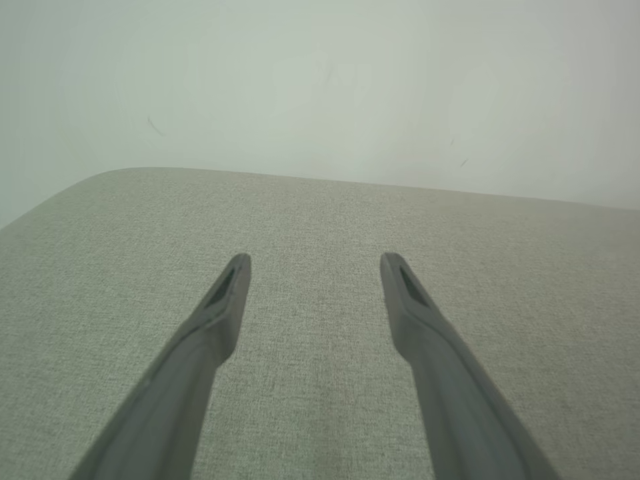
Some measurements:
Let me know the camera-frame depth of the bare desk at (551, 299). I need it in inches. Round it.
10 in.
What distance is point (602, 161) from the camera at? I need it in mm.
618 mm.
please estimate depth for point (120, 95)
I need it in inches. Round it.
22 in.
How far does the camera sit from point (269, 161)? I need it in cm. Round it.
63 cm.
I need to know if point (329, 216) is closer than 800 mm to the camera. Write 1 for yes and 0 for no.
1
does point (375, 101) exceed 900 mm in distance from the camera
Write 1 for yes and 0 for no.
0
